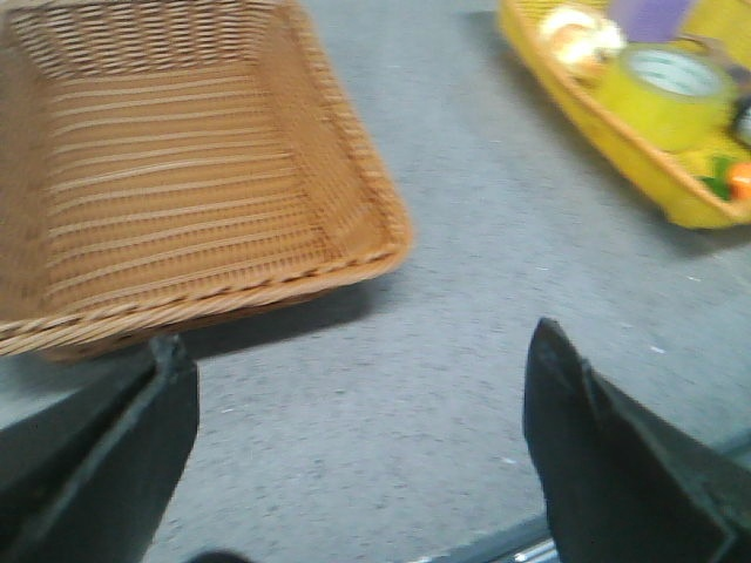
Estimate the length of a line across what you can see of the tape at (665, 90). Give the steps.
Actual span ≈ 10.6 cm
Opposite edges: (621, 53), (714, 128)
Span in the image = √((714 − 621)² + (128 − 53)²) = 119 px
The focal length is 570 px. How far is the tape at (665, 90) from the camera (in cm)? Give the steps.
Depth = focal length × actual span ÷ span in the image = 570 × 10.6 ÷ 119 = 50.8 cm
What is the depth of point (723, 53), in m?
0.61
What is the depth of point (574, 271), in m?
0.42
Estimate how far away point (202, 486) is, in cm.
29.0
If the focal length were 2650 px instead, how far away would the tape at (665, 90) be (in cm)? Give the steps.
Depth = focal length × actual span ÷ span in the image = 2650 × 10.6 ÷ 119 = 236.1 cm
